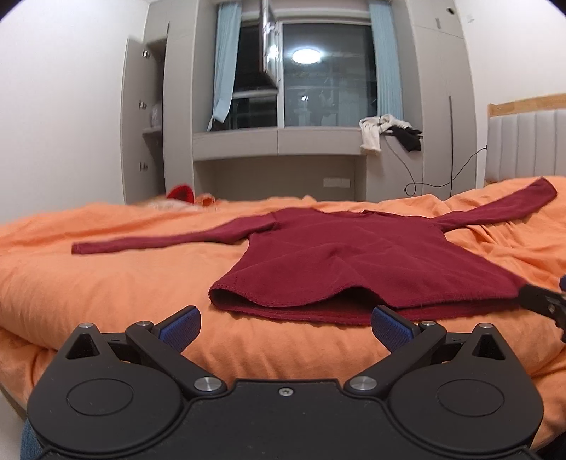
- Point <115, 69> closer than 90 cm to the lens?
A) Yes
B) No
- B) No
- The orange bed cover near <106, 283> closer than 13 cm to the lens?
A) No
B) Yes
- A) No
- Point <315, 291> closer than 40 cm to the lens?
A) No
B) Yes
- B) Yes
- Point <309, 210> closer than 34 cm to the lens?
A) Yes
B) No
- B) No
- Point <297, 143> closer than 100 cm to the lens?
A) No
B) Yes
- A) No
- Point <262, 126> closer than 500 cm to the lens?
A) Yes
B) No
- A) Yes
